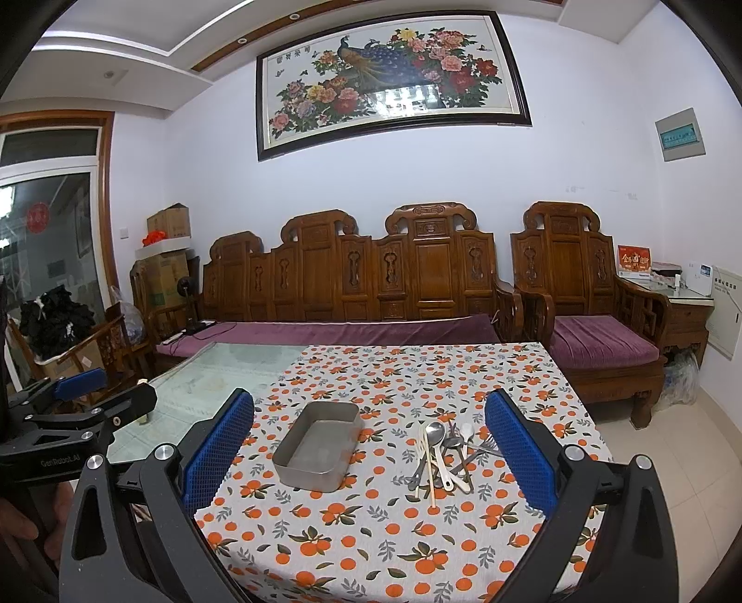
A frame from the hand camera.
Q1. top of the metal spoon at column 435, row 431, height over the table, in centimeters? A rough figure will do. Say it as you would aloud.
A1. three centimetres

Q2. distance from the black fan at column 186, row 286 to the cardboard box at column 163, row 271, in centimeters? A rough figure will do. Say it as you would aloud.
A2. twenty-seven centimetres

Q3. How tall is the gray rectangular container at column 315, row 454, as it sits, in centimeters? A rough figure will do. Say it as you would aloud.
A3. five centimetres

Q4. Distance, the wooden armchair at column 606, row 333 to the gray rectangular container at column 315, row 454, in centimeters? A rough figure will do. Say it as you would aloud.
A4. one hundred thirty-three centimetres

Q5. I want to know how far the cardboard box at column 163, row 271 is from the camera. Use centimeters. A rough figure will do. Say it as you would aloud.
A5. one hundred seventy-four centimetres

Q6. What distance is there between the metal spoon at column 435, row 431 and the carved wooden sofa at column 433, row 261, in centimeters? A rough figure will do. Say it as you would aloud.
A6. one hundred nineteen centimetres

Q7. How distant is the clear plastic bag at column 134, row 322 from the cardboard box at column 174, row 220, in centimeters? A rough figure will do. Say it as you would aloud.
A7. ninety centimetres

